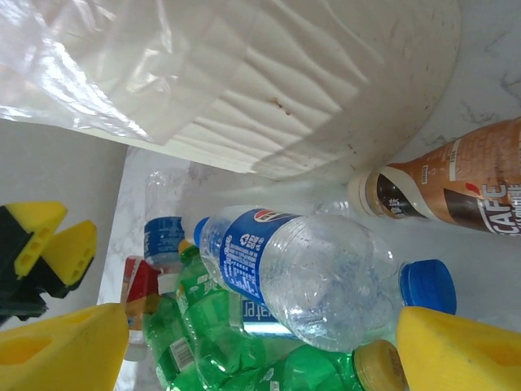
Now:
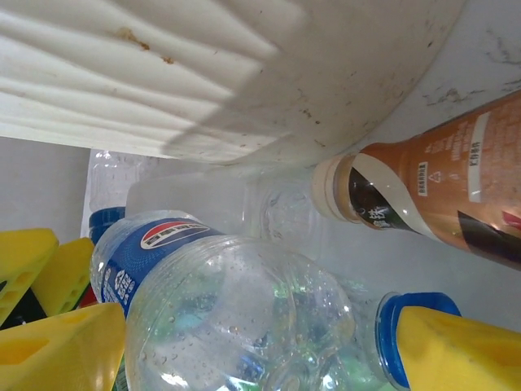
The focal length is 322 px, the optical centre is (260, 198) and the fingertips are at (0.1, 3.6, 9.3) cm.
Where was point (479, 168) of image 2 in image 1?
[455, 162]
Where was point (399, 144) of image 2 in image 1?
[409, 159]
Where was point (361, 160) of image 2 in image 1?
[385, 170]
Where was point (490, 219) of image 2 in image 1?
[460, 189]
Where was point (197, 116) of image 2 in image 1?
[286, 143]
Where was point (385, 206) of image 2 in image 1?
[400, 198]
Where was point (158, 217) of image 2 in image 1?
[255, 208]
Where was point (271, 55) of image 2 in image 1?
[338, 112]
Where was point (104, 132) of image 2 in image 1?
[231, 151]
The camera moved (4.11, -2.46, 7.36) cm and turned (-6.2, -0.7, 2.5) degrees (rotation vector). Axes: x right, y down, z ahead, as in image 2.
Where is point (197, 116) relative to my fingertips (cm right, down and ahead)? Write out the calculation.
In image 1: (286, 143)
Lens distortion: small
Without the rotation = (286, 143) rotated by (6.2, 0.7, -2.5) degrees = (287, 105)
Shift in x = 287 − 197 = 90 px
Pixels from centre = 287 − 260 = 27 px
Depth = (focal length × move right − pixels from centre × move ahead) ÷ shift = (322 × 4.11 − 27 × 7.36) ÷ 90 = (1323.42 − 198.72) ÷ 90 = 1124.7 ÷ 90 = 12.5 cm
Right of the camera = (x − centre x) × depth ÷ focal length = (197 − 260) × 12.5 ÷ 322 = -2.4 cm
Down from the camera = (y − centre y) × depth ÷ focal length = (116 − 198) × 12.5 ÷ 322 = -3.2 cm
Offset = (right, down, depth) − fingertips = (-2.4, -3.2, 12.5) − (0.1, 3.6, 9.3) = (-2.5, -6.8, 3.2) cm
Between the fingers? no
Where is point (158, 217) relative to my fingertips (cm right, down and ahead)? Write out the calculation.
In image 1: (255, 208)
Lens distortion: small
Without the rotation = (255, 208) rotated by (6.2, 0.7, -2.5) degrees = (259, 173)
Shift in x = 259 − 158 = 101 px
Pixels from centre = 259 − 260 = -1 px
Depth = (focal length × move right − pixels from centre × move ahead) ÷ shift = (322 × 4.11 − (-1) × 7.36) ÷ 101 = (1323.42 − (-7.36)) ÷ 101 = 1330.78 ÷ 101 = 13.2 cm
Right of the camera = (x − centre x) × depth ÷ focal length = (158 − 260) × 13.2 ÷ 322 = -4.2 cm
Down from the camera = (y − centre y) × depth ÷ focal length = (217 − 198) × 13.2 ÷ 322 = 0.8 cm
Offset = (right, down, depth) − fingertips = (-4.2, 0.8, 13.2) − (0.1, 3.6, 9.3) = (-4.3, -2.8, 3.9) cm
Between the fingers? no
